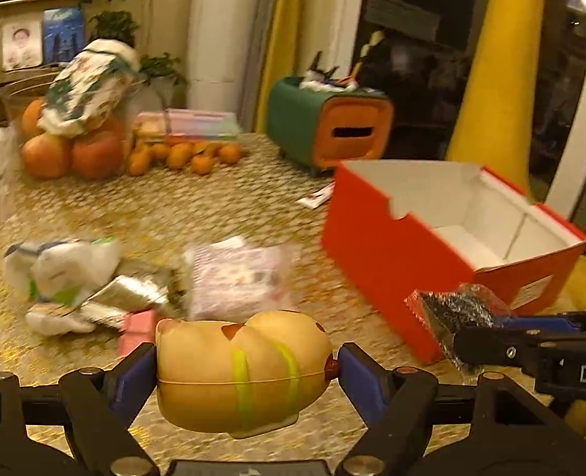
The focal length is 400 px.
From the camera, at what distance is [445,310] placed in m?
0.201

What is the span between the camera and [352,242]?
1.390 ft

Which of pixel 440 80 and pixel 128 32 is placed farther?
pixel 440 80

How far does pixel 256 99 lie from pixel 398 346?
5.111ft

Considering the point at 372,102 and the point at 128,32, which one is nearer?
the point at 372,102

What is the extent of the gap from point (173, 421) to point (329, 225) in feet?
1.172

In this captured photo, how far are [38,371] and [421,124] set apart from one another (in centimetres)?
254.7

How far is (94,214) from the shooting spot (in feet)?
1.522

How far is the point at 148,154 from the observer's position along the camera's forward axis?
0.597m

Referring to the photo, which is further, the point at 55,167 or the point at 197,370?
the point at 55,167

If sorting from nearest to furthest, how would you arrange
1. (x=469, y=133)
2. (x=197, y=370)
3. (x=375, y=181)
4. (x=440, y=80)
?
(x=197, y=370) → (x=375, y=181) → (x=469, y=133) → (x=440, y=80)

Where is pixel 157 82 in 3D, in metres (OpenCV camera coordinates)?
(-0.587, -0.704, 1.606)

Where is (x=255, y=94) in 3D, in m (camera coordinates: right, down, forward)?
(-0.159, -0.649, 1.712)

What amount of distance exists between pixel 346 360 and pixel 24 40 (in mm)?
2033

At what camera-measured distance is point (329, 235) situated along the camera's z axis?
0.462 meters

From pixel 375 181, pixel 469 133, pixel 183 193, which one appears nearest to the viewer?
pixel 375 181

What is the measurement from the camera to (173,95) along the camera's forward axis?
1766 mm

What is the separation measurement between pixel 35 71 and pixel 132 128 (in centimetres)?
123.9

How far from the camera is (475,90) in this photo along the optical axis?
0.691 metres

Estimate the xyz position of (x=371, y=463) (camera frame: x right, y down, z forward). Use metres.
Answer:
(0.015, 0.039, 0.061)

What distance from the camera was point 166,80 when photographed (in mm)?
1646

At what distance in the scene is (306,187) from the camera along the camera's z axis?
24.78 inches

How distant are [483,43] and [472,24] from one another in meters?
2.057
